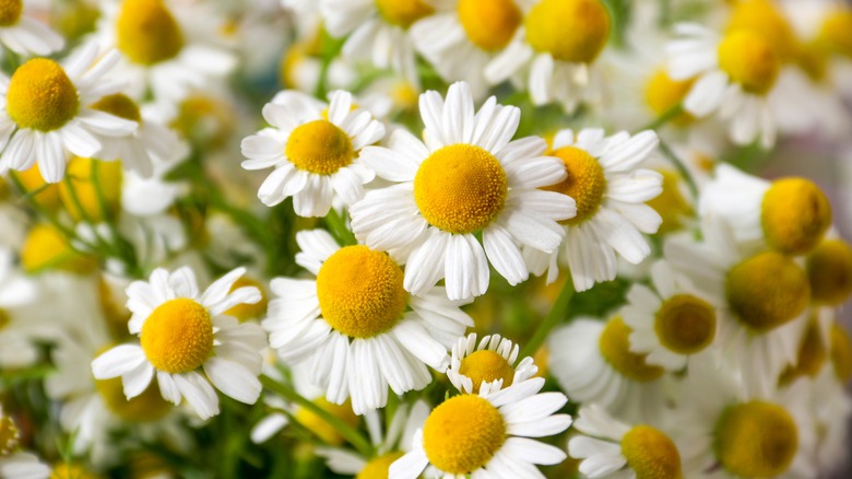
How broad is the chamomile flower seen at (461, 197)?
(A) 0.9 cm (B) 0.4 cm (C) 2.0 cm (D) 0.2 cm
(C)

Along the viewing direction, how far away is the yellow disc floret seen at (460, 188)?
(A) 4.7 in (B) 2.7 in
(A)

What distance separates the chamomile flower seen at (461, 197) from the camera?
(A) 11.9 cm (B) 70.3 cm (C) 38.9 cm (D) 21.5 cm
(A)

